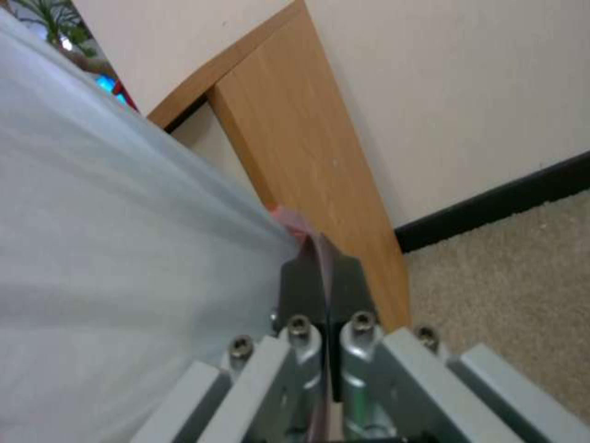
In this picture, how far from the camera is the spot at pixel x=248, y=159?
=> 244 mm.
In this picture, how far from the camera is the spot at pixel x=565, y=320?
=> 416 mm.
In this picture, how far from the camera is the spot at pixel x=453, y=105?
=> 545 mm.
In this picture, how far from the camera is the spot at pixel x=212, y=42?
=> 583 mm.
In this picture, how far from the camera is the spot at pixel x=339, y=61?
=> 550 mm.
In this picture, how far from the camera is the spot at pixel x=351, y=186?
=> 446 mm.
